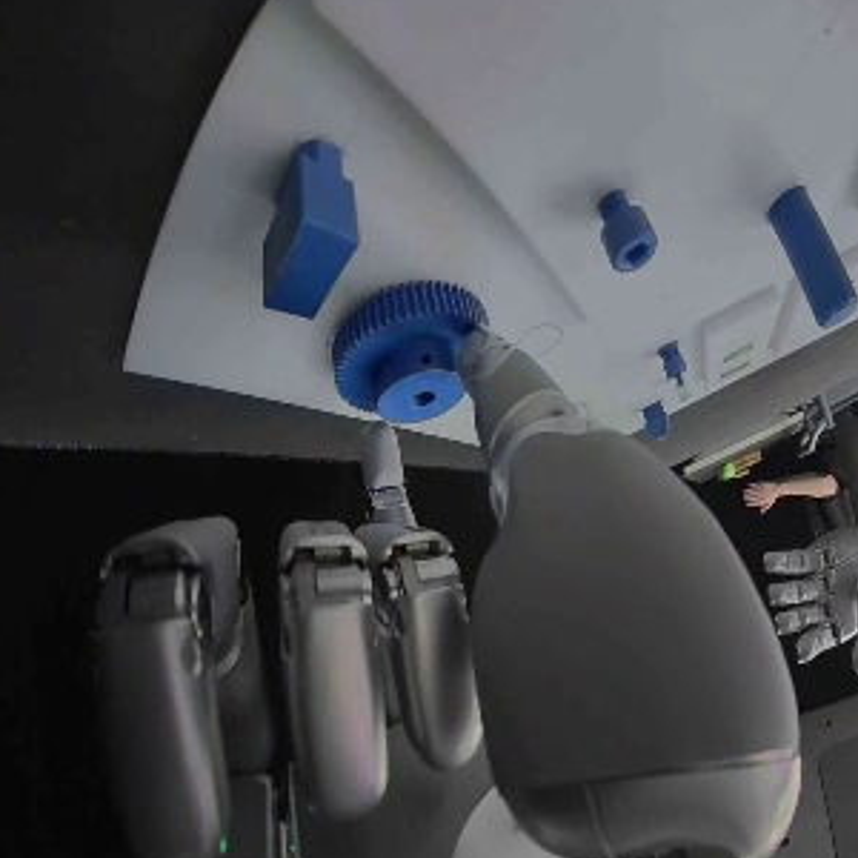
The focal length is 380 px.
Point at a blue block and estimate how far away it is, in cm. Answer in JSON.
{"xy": [313, 227], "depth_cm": 5.9}
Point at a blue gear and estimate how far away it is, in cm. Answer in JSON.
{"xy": [413, 347], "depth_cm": 12.3}
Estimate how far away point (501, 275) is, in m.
0.126
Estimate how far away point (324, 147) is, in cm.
6.6
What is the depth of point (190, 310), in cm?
8.9
